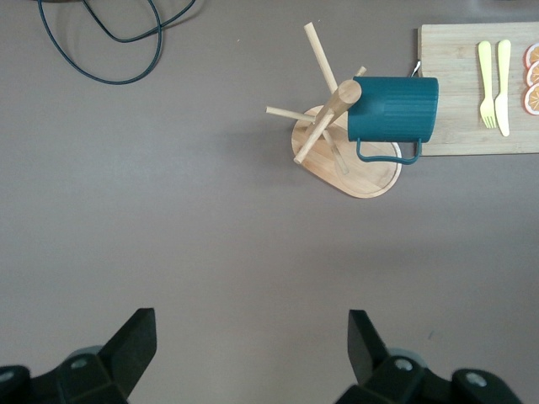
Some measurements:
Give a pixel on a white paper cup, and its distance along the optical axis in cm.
I don't see any white paper cup in this image.
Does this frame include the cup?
Yes
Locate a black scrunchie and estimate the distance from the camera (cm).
I can't spot any black scrunchie.
